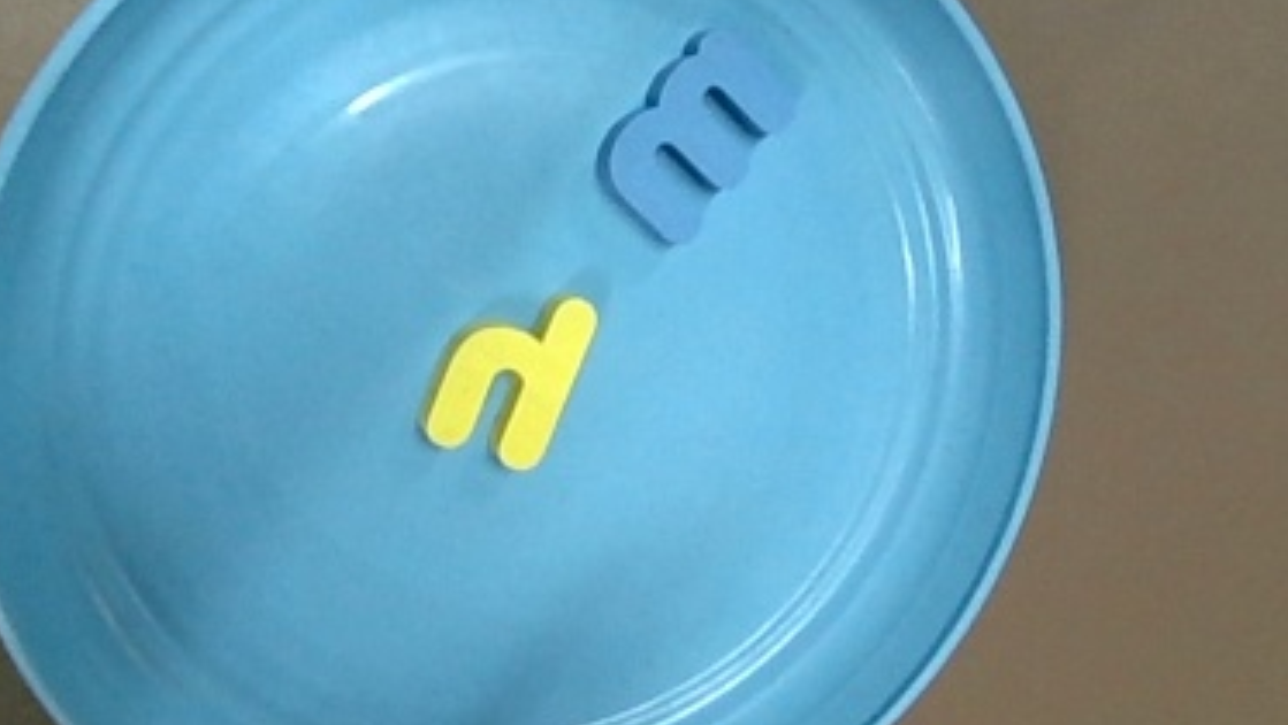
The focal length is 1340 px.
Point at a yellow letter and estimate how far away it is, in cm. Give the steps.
Pixel: (547, 381)
Endpoints: (455, 347), (566, 396)
Span in the image = sqrt((566 - 455)**2 + (396 - 347)**2) = 121 px
Actual span ~ 2.2 cm
Distance = focal length * actual span / span in the image = 1340 * 2.2 / 121 = 24.4 cm
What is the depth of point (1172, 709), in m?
0.319
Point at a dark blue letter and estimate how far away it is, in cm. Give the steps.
Pixel: (695, 126)
Endpoints: (628, 211), (759, 54)
Span in the image = sqrt((759 - 628)**2 + (211 - 54)**2) = 204 px
Actual span ~ 3.7 cm
Distance = focal length * actual span / span in the image = 1340 * 3.7 / 204 = 24.3 cm
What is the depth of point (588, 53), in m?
0.241
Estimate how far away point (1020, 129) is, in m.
0.244
